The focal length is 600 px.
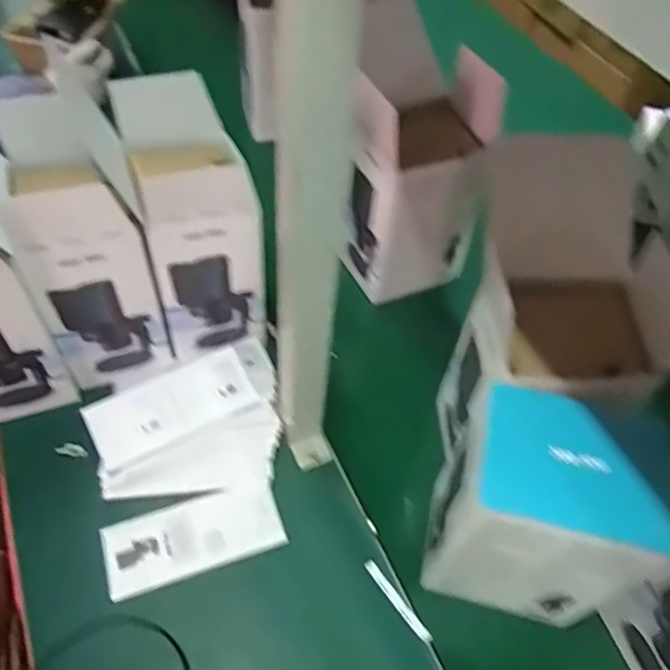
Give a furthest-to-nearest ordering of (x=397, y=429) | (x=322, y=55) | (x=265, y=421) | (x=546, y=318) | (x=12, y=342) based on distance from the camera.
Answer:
(x=397, y=429)
(x=265, y=421)
(x=12, y=342)
(x=546, y=318)
(x=322, y=55)

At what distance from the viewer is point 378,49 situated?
0.786 m

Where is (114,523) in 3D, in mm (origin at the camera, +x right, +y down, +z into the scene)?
(-235, 201, 639)

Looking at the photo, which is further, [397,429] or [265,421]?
[397,429]

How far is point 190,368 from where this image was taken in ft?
2.256

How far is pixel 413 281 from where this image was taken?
34.27 inches

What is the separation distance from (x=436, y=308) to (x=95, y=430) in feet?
1.629

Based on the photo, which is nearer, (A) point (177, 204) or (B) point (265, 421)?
(A) point (177, 204)

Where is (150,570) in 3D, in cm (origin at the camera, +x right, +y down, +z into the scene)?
(-18.8, 24.0, 61.2)

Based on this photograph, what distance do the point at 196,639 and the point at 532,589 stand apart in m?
0.323

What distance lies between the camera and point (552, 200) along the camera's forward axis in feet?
2.293

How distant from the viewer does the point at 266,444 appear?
0.691m

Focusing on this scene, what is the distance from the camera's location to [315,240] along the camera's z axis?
0.632 meters

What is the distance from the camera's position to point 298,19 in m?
0.353

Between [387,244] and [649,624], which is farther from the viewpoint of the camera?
[387,244]

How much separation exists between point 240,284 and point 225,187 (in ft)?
0.448

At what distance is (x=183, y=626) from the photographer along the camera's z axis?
1.930ft

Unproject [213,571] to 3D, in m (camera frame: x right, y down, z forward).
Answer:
(-0.125, 0.244, 0.620)

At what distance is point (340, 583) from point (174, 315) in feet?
1.128

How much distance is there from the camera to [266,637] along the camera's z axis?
589mm

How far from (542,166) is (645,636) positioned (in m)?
0.491

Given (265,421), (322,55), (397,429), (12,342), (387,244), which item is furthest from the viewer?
(397,429)

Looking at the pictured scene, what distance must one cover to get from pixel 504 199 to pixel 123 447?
1.699 ft
